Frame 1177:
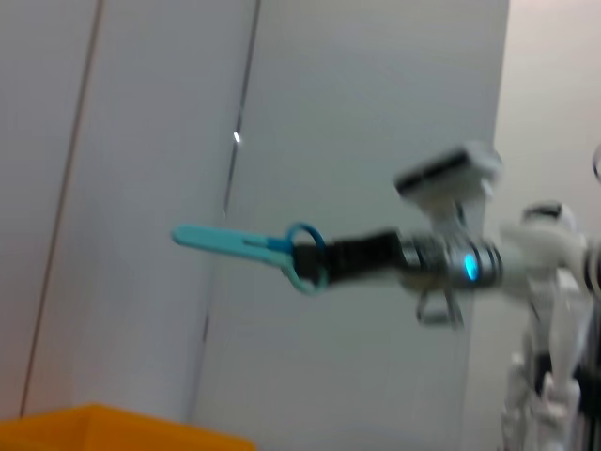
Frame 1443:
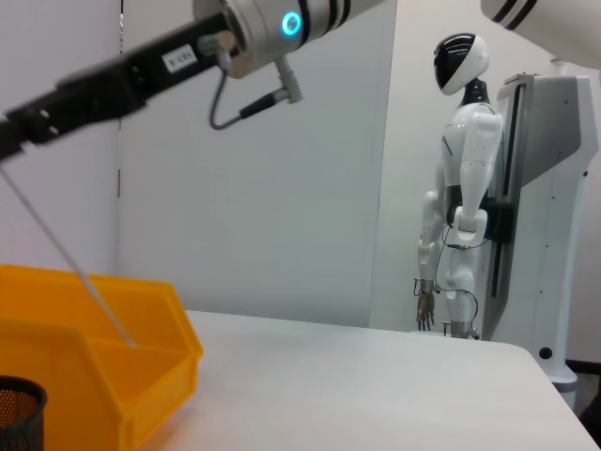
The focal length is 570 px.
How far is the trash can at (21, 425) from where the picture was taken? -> 295 mm.
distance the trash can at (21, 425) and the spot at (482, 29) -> 2539 mm.
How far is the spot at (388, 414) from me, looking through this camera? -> 561 mm.
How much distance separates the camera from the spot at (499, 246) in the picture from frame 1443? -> 1976 mm.
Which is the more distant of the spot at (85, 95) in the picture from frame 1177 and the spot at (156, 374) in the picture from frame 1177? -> The spot at (156, 374) in the picture from frame 1177.
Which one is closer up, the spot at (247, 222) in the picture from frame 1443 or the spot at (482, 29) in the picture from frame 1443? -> The spot at (247, 222) in the picture from frame 1443.
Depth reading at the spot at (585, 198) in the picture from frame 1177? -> 2529 mm.
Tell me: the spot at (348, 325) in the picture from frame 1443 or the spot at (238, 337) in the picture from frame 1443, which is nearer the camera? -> The spot at (238, 337) in the picture from frame 1443.
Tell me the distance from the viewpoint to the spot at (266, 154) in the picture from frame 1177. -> 937 mm.
